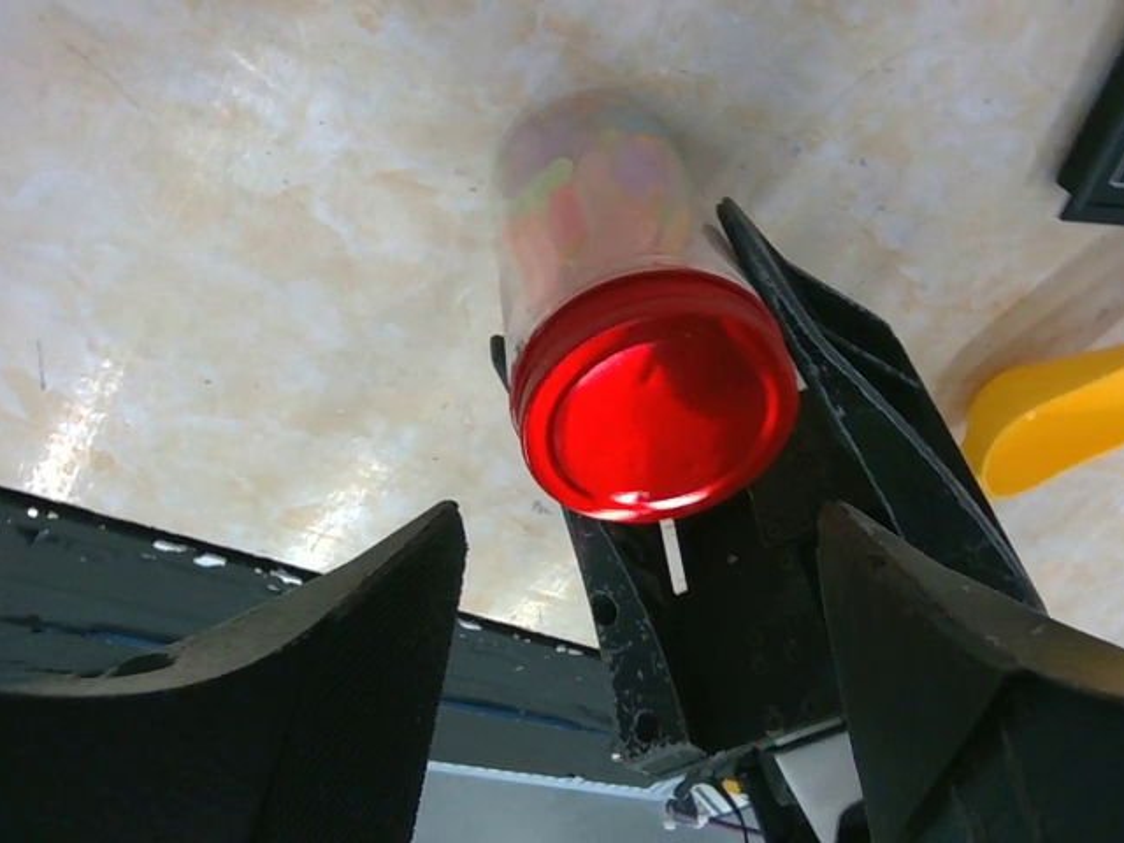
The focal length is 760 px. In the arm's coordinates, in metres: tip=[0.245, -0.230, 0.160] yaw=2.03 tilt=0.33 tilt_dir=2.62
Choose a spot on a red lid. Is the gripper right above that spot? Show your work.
Red lid: pixel (652, 385)
Spot straight below the gripper: (521, 214)
Gap right in the image ~ 0.009 m
Gap up in the image ~ 0.013 m, after correcting for the viewing angle (in raw pixels, the point is below the landing spot)
Image right, in the arm's axes = (cos(yaw), sin(yaw)) = (cos(2.03), sin(2.03)) = (-0.443, 0.896)
Image up, in the arm's axes = (-sin(yaw), cos(yaw)) = (-0.896, -0.443)
Move = gap right * image right + gap up * image up = 0.009 * (-0.443, 0.896) + 0.013 * (-0.896, -0.443) = (-0.016, 0.002) m
New position = tip + move = (0.245, -0.230) + (-0.016, 0.002) = (0.229, -0.228) m
Distance to move = sqrt((-0.016)**2 + 0.002**2) = 0.016 m
Lined up (within 0.02 m)? 0.016 < 0.02, so yes
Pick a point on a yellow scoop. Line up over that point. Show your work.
Yellow scoop: pixel (1065, 408)
Spot straight below the gripper: (521, 214)
Gap right in the image ~ 0.232 m
Gap up in the image ~ -0.102 m
Image right, in the arm's axes = (cos(yaw), sin(yaw)) = (cos(2.03), sin(2.03)) = (-0.443, 0.896)
Image up, in the arm's axes = (-sin(yaw), cos(yaw)) = (-0.896, -0.443)
Move = gap right * image right + gap up * image up = 0.232 * (-0.443, 0.896) + (-0.102) * (-0.896, -0.443) = (-0.011, 0.253) m
New position = tip + move = (0.245, -0.230) + (-0.011, 0.253) = (0.234, 0.023) m
Distance to move = sqrt((-0.011)**2 + 0.253**2) = 0.253 m
Lined up before the move (within 0.02 m)? 0.253 >= 0.02, so no
